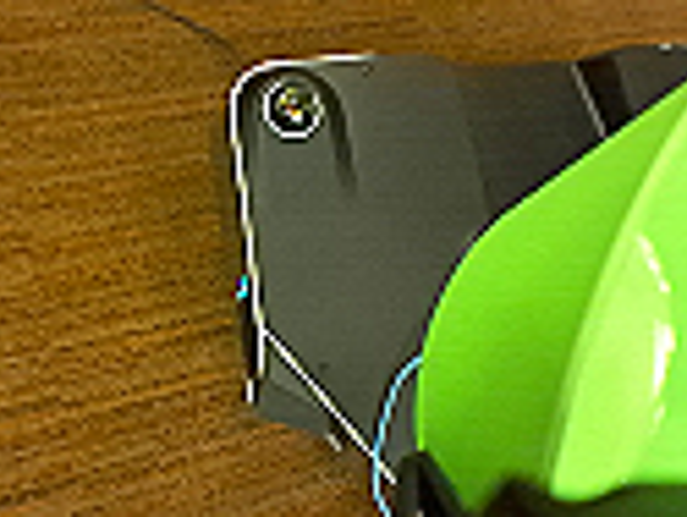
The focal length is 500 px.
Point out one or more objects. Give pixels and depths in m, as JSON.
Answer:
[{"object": "green bowl", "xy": [629, 310], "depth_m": 0.169}, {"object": "brown floor", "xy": [57, 250], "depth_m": 0.680}]

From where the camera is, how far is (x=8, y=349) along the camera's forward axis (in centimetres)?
65.6

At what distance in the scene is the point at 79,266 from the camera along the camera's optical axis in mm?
683

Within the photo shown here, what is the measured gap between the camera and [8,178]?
678 mm

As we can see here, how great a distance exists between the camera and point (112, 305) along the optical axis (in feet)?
2.250

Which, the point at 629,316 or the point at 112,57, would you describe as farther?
the point at 112,57

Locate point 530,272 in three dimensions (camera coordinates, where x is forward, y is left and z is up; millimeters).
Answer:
(118, -45, -3)

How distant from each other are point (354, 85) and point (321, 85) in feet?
0.107

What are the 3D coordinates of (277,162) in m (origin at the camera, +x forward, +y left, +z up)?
(0.448, 0.059, 0.086)

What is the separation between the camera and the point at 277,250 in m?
0.430

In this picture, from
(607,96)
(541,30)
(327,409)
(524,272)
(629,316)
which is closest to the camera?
(524,272)

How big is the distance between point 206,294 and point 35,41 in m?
0.429

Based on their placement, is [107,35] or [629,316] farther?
[107,35]

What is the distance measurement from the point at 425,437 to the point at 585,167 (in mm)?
84

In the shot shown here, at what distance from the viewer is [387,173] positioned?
1.527ft

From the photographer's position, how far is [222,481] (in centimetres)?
68.8

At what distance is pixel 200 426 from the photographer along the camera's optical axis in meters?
0.691

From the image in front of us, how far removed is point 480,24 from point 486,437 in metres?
0.885
